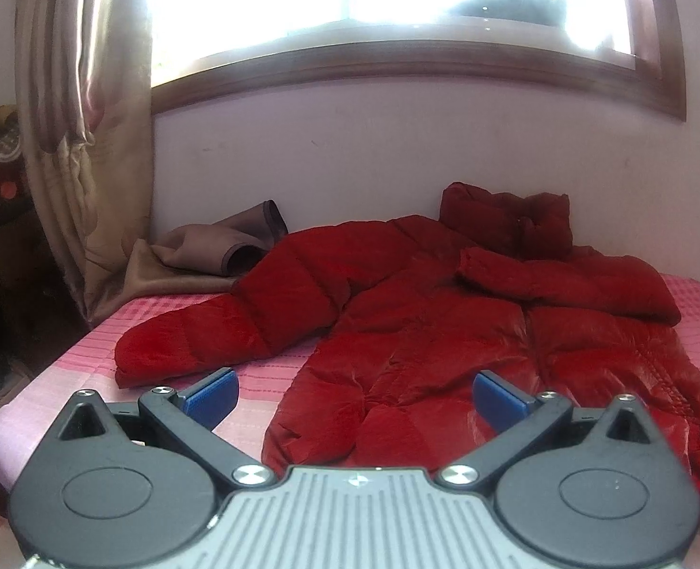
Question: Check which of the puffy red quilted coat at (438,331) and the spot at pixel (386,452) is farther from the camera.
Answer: The puffy red quilted coat at (438,331)

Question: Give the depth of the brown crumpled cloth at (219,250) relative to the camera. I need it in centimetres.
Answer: Around 59 cm

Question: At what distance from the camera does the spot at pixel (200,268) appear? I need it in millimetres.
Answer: Around 607 mm

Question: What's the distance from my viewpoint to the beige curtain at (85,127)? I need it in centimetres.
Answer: Around 56 cm

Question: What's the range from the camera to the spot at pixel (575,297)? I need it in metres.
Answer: Around 0.39 m

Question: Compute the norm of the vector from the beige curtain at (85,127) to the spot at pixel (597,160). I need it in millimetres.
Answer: Around 1043 mm

